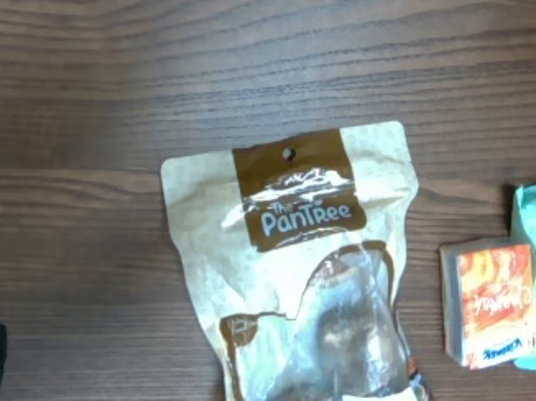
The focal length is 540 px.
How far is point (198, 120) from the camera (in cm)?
32.0
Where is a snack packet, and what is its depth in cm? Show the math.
Position in the image: (288, 206)
Opposite edges: (195, 309), (399, 283)
Size in the image = √((399 − 195)² + (309 − 283)²) = 206 px
True size ≈ 12.9 cm
Distance = focal length × true size / size in the image = 540 × 12.9 / 206 = 33.8 cm
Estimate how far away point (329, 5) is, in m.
0.333
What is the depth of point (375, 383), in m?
0.316
